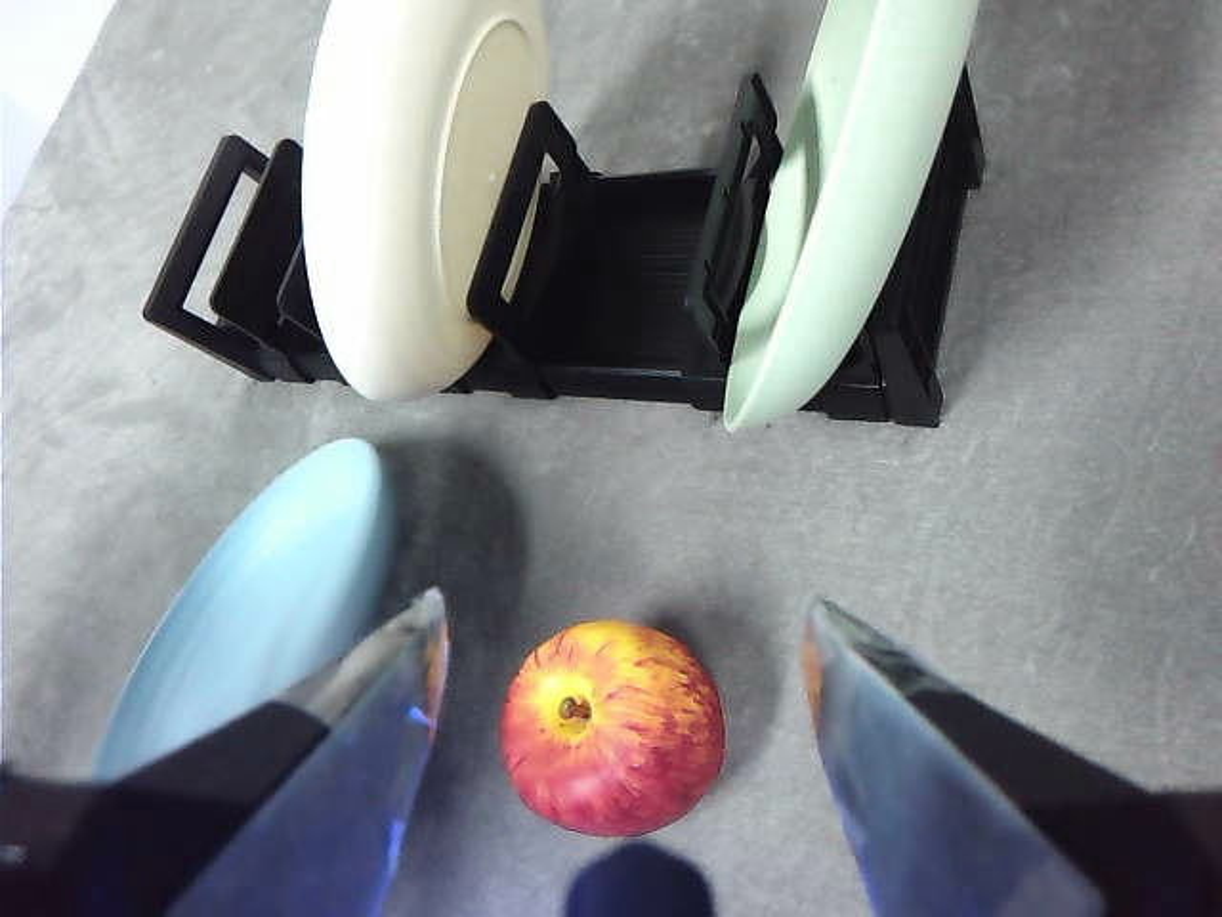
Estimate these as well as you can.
**Is the breadth of the apple smaller than 4 centimetres?
A. No B. Yes**
A.

**What's farther from the viewpoint: the apple or the rack?
A. the apple B. the rack**
B.

**Report the depth value at the cream-white plate.
A. 11 centimetres B. 28 centimetres C. 18 centimetres D. 44 centimetres**
B.

